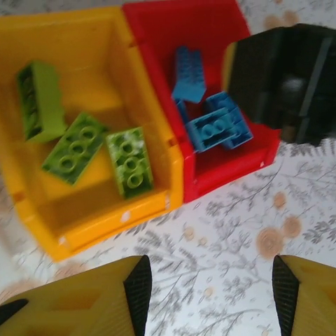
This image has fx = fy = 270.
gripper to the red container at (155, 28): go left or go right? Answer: left
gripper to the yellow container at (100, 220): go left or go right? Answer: left
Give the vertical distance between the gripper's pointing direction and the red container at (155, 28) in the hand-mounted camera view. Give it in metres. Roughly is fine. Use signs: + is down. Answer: -0.08
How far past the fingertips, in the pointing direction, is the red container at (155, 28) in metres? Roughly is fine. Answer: 0.22
